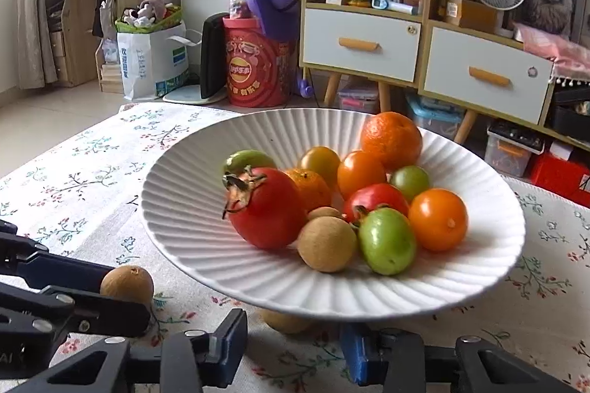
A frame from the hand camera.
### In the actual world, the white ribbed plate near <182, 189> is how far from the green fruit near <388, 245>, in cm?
11.2cm

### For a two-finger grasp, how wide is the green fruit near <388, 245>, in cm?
Something like 2.3cm.

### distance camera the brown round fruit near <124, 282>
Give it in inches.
Roughly 6.0in.

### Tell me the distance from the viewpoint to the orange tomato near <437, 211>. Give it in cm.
It's about 15.5cm away.

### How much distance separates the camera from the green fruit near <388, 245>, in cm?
Estimated at 14.7cm.

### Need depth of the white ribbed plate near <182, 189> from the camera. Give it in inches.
I'd say 7.5in.

